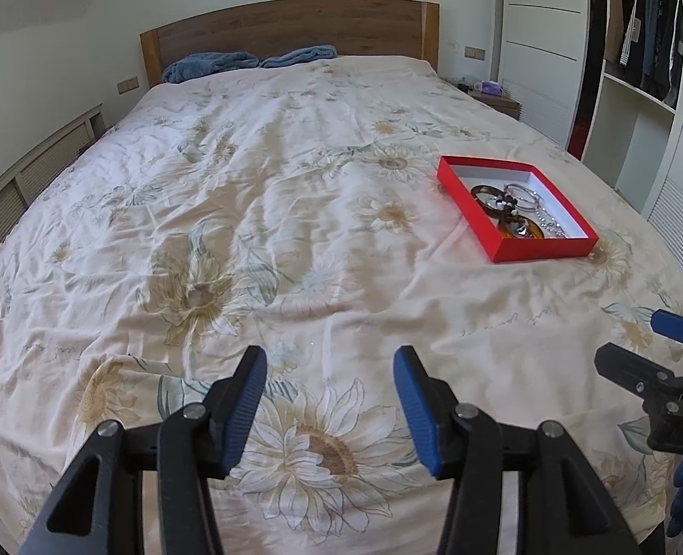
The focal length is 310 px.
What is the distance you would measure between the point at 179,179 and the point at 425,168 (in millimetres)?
443

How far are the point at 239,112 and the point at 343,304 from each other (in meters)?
0.809

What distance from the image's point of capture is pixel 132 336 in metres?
0.241

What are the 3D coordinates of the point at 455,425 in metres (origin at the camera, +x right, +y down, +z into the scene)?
(0.031, 0.040, 0.072)

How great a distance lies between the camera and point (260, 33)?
132.3cm

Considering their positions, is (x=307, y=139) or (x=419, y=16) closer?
(x=307, y=139)

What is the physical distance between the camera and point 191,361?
0.249m

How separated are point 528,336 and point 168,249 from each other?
1.357ft

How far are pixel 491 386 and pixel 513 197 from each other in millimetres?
355

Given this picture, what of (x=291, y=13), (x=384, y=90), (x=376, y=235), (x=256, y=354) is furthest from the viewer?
(x=291, y=13)

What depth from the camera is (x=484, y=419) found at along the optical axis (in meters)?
0.071

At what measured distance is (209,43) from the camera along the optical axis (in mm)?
1299

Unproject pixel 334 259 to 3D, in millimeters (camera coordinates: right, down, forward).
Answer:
(-8, -21, 344)

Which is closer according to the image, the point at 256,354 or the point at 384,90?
the point at 256,354

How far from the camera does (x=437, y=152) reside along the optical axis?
1.761ft

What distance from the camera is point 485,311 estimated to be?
0.943ft

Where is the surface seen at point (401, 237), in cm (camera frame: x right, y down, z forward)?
(7.4, -5.0, 37.5)

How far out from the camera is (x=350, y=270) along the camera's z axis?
1.064 ft

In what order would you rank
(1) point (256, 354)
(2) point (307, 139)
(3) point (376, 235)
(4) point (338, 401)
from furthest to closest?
(2) point (307, 139), (3) point (376, 235), (4) point (338, 401), (1) point (256, 354)

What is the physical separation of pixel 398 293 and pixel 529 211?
11.58 inches

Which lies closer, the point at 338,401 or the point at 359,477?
the point at 359,477

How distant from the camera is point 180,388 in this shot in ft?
0.725

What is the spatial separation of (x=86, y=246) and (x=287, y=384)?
41.1cm
